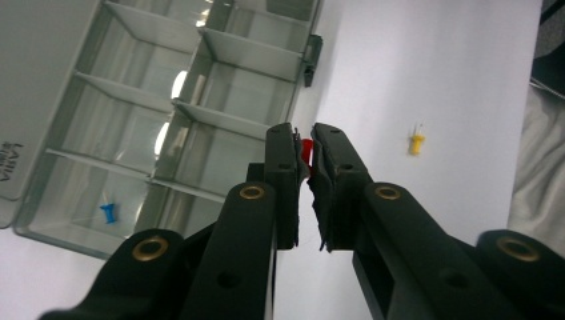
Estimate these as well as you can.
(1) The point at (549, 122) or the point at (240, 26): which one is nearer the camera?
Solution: The point at (240, 26)
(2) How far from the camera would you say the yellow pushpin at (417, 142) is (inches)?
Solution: 8.2 inches
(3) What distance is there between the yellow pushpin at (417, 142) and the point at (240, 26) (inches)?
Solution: 6.2 inches
